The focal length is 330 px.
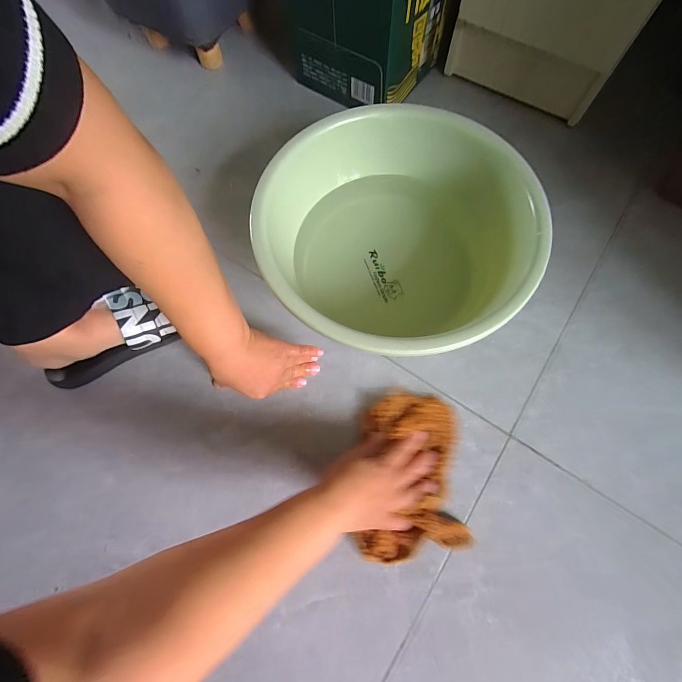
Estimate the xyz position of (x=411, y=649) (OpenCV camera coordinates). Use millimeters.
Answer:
(81, 352, 382)

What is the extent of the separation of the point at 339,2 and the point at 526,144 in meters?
0.42

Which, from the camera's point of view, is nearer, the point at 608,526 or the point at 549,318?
the point at 608,526

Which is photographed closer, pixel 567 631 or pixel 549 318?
pixel 567 631

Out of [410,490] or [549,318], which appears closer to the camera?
[410,490]

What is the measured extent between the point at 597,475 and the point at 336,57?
2.551ft

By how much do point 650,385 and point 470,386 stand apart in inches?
9.81

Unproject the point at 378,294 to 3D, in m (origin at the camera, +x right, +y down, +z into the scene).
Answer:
(0.055, -0.068, 0.493)

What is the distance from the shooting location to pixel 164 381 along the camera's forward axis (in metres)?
0.48

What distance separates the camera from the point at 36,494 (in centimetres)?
43.5

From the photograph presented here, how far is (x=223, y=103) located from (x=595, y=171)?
0.76m

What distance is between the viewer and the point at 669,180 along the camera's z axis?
55.8cm

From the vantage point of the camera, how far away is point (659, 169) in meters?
0.57

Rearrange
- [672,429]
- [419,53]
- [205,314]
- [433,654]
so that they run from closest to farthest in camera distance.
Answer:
[205,314] < [433,654] < [672,429] < [419,53]

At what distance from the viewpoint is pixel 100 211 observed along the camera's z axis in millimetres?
224

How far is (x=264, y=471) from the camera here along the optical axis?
1.440ft

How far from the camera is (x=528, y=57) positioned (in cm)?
59.0

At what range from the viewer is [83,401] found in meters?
0.48

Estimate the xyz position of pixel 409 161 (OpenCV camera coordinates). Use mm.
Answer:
(103, -268, 500)

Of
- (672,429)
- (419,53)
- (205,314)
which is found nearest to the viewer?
(205,314)

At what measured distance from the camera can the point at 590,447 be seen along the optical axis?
17.43 inches

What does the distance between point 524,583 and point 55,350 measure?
2.093 feet

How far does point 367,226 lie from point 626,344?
0.42 meters
